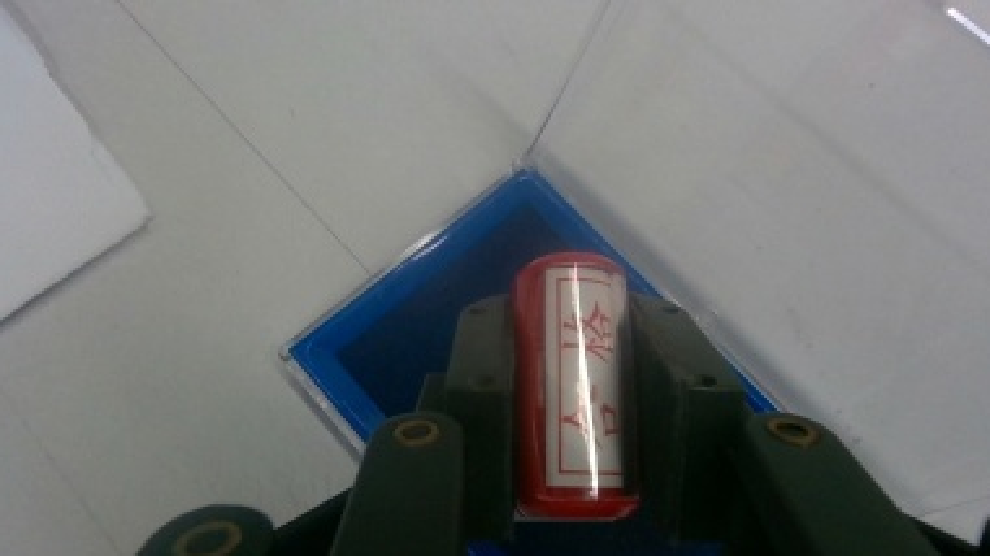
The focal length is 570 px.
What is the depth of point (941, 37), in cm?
21.3
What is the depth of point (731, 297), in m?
0.171
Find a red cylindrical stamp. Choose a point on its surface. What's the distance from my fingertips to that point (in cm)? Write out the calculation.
Where the fingertips would meet: at (563, 344), depth ≈ 11.2 cm
Red cylindrical stamp: at (575, 427), depth ≈ 8.4 cm
Forward = object depth − fingertip depth = 8.4 − 11.2 = -2.8 cm
Right of the fingertips ≈ 0.0 cm
Down from the fingertips ≈ 1.1 cm
Total distance = √(forward² + right² + down²) = √((-2.8)² + 0.0² + 1.1²) = 3.0 cm
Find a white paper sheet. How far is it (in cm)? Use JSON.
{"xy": [55, 201], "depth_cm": 16.1}
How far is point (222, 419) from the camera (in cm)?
14.8
